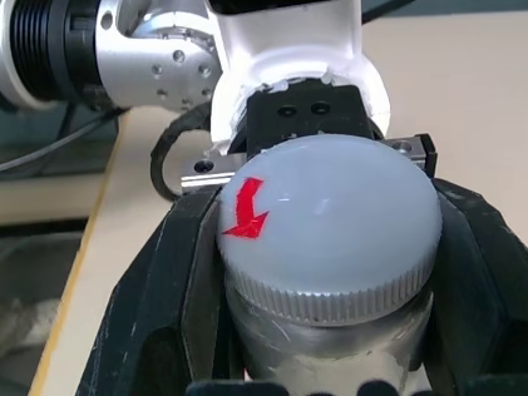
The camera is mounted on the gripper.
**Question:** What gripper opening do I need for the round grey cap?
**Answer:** 47 mm.

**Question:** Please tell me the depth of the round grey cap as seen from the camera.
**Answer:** 108 mm.

